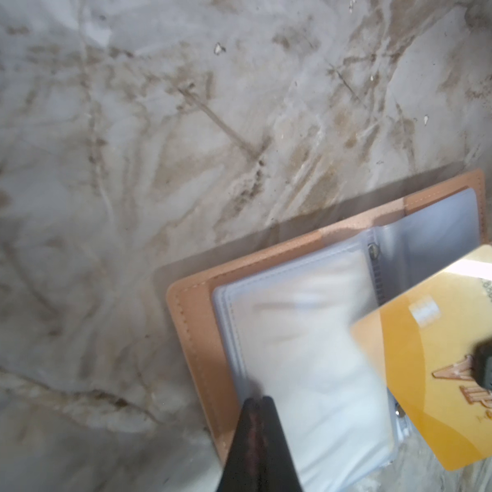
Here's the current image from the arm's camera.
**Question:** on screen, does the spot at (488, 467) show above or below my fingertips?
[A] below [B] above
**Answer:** A

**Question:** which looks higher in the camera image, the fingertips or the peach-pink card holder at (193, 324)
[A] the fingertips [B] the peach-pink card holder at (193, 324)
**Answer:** B

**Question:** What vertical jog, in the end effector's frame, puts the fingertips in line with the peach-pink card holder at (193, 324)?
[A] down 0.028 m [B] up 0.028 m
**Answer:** B

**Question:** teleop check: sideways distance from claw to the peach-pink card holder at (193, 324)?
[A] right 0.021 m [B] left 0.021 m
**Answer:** B

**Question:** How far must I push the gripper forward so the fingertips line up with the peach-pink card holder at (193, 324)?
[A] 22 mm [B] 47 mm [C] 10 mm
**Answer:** C

